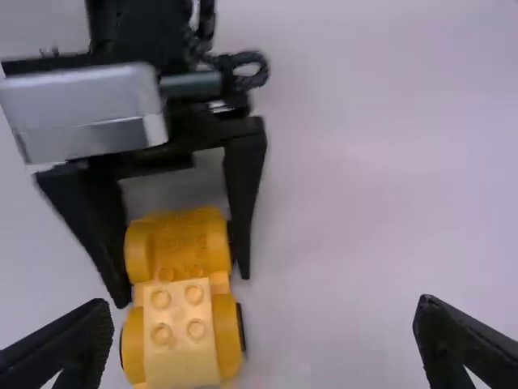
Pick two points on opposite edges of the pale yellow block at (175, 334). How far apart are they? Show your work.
Real span: about 3.2 cm
Edges: (144, 338), (214, 330)
Span in the image = sqrt((214 - 144)^2 + (338 - 330)^2) = 70 px
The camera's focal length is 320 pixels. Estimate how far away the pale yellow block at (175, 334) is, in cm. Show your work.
Depth = focal length * real span / span in the image = 320 * 3.2 / 70 = 14.6 cm
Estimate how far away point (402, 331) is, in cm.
18.5
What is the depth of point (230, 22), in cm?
30.2
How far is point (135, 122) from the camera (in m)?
0.092
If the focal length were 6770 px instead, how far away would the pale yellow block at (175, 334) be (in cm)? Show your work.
Depth = focal length * real span / span in the image = 6770 * 3.2 / 70 = 309.5 cm
